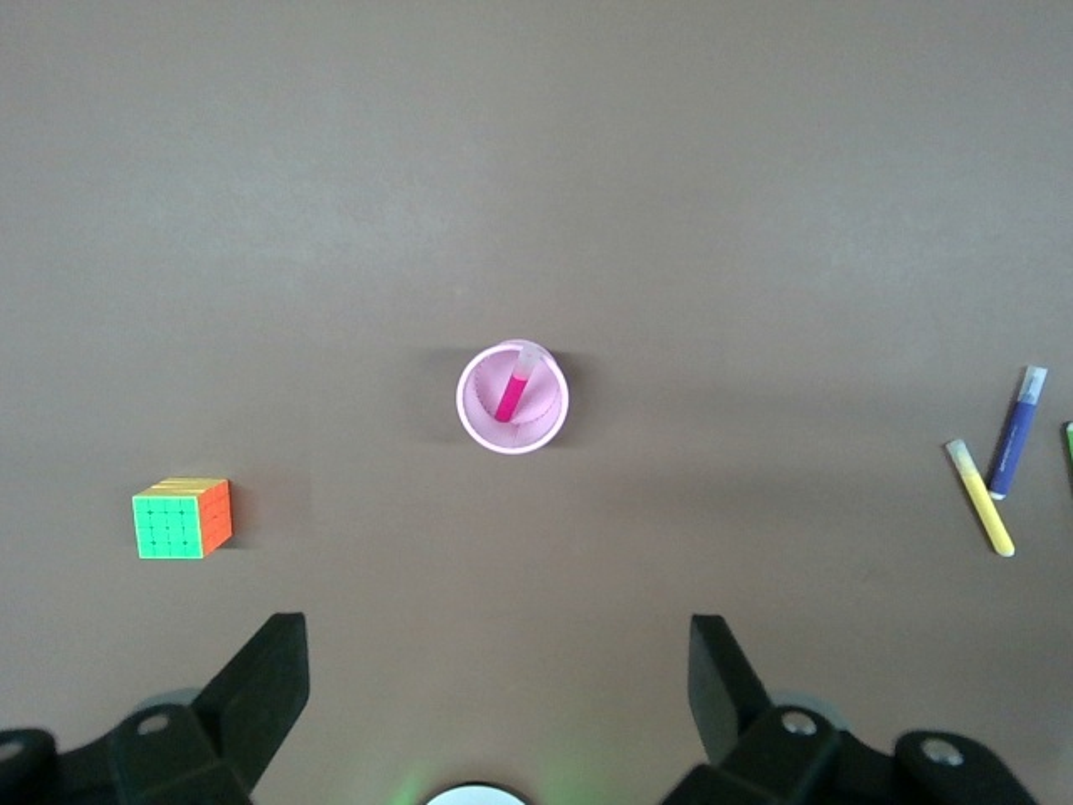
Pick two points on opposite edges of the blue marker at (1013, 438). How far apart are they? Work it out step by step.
Physical size ≈ 13.1 cm
Edges: (994, 498), (1037, 368)
Apparent size = √((1037 - 994)² + (498 - 368)²) = 137 px
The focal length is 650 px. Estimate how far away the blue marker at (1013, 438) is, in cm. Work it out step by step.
Depth = focal length × physical size / apparent size = 650 × 13.1 / 137 = 62.2 cm
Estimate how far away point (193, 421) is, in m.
0.631
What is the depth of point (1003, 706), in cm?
68.2
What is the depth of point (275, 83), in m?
0.576
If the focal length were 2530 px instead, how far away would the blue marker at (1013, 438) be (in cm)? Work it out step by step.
Depth = focal length × physical size / apparent size = 2530 × 13.1 / 137 = 241.9 cm
